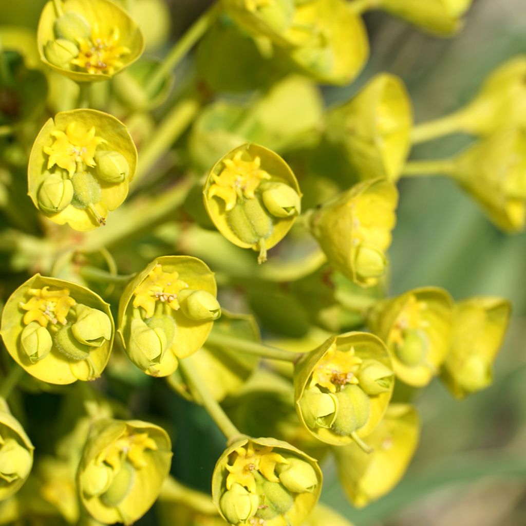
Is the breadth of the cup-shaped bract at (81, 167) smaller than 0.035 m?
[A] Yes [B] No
A
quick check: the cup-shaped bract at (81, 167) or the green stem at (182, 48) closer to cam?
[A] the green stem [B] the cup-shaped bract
B
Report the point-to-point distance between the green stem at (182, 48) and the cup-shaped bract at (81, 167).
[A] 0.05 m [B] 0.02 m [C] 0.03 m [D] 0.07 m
C
